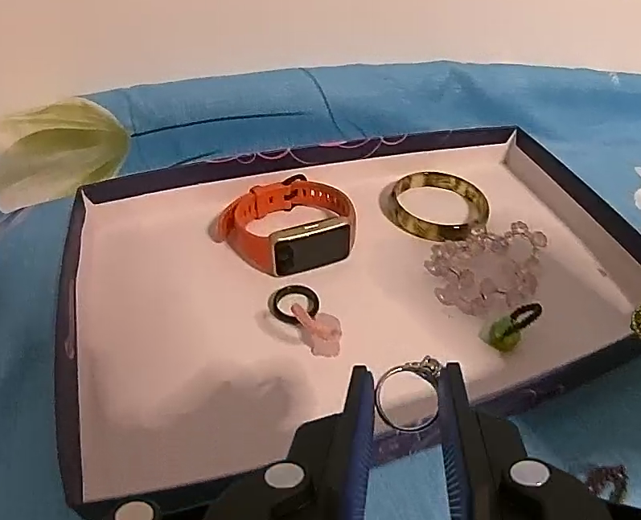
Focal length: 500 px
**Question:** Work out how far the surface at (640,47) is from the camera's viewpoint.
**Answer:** about 16.4 in

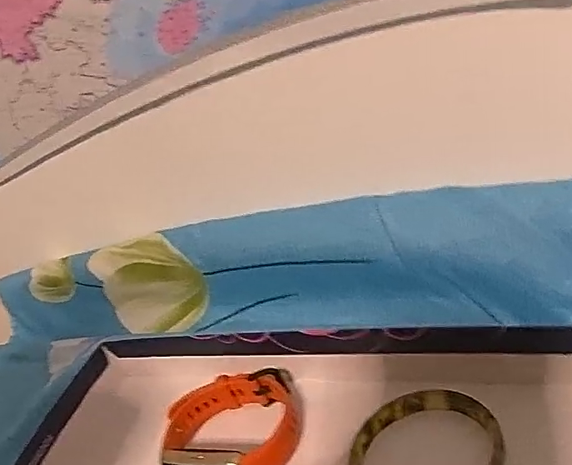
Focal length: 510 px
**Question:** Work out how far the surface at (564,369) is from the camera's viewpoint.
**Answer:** about 6.9 in

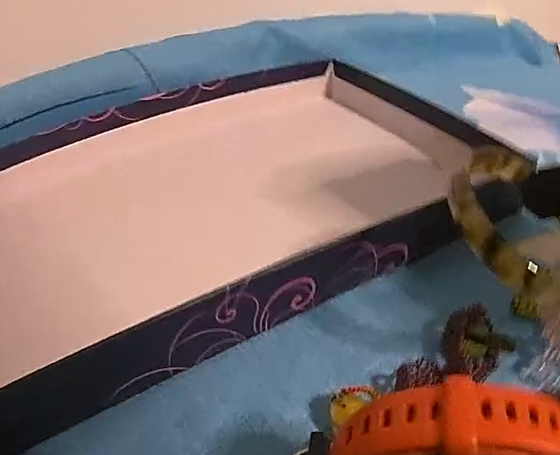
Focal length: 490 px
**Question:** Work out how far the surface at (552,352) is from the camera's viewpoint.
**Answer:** about 6.6 in

